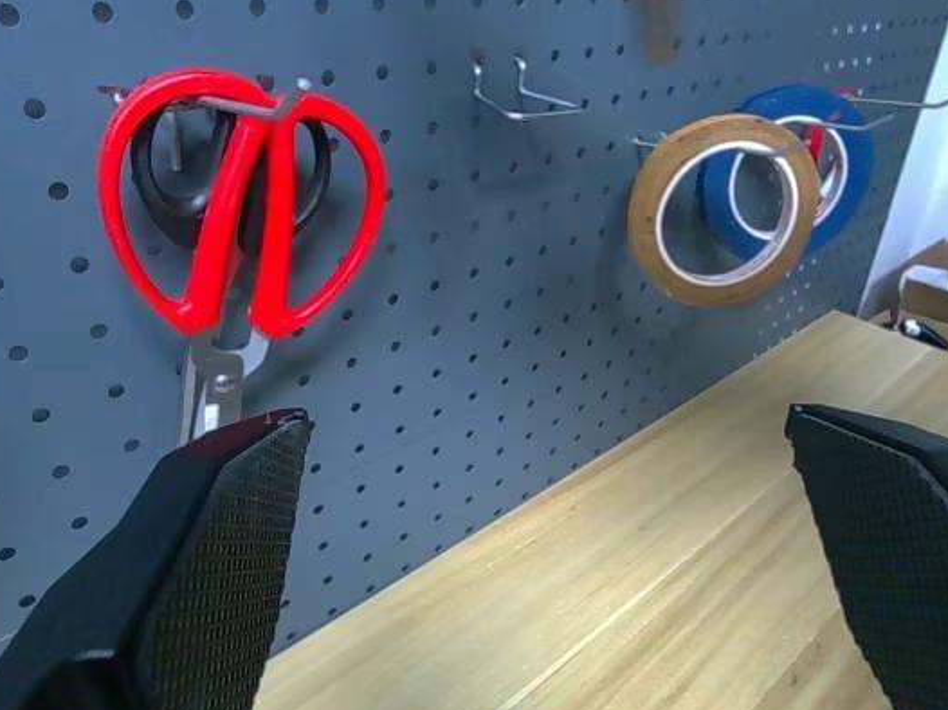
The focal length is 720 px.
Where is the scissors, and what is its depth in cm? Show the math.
Pixel: (247, 208)
Edge pixels: (124, 272), (384, 180)
Span in pixels = sqrt((384 - 124)^2 + (272 - 180)^2) = 276 px
Actual span ≈ 8.4 cm
Distance = focal length * actual span / span in pixels = 720 * 8.4 / 276 = 21.9 cm
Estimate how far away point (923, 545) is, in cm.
7.4
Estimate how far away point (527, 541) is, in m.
0.40
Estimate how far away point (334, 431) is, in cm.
30.4
